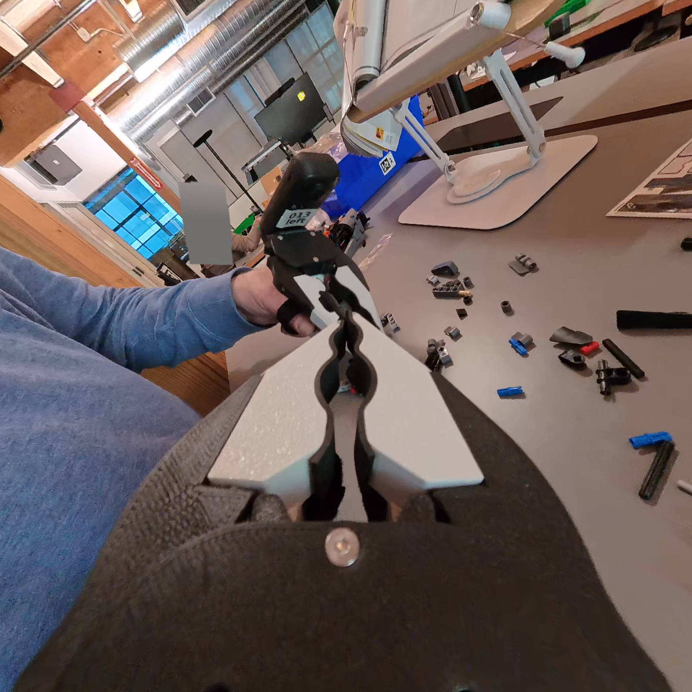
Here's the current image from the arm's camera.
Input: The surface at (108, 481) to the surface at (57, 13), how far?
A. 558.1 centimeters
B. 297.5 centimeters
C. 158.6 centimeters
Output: A
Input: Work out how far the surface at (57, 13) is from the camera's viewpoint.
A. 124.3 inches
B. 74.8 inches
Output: A
